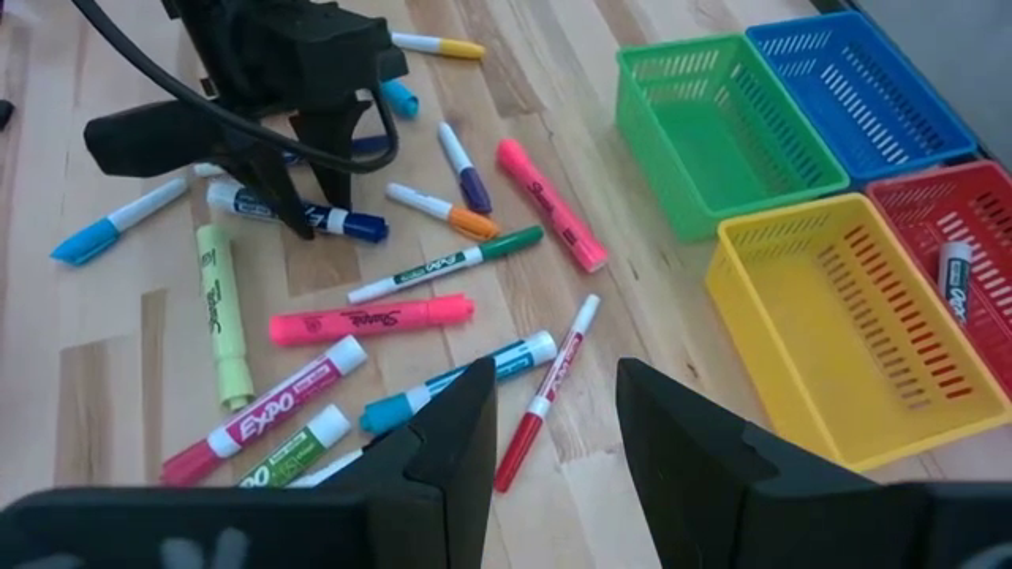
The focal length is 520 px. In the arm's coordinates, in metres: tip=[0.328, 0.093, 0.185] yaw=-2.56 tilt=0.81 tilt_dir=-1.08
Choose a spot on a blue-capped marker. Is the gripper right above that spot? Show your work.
Blue-capped marker: pixel (324, 220)
Spot straight below the gripper: (490, 472)
Error right in the image ≈ -0.115 m
Error up in the image ≈ 0.158 m
Image right, in the arm's axes = (cos(yaw), sin(yaw)) = (cos(-2.56), sin(-2.56)) = (-0.836, -0.549)
Image up, in the arm's axes = (-sin(yaw), cos(yaw)) = (0.549, -0.836)
Move = error right × image right + error up × image up = -0.115 × (-0.836, -0.549) + 0.158 × (0.549, -0.836) = (0.183, -0.069) m
Goal = tip + move = (0.328, 0.093) + (0.183, -0.069) = (0.511, 0.024) m
Distance to move = √(0.183² + (-0.069)²) = 0.196 m
Lined up (within 0.02 m)? 0.196 ≥ 0.02, so no
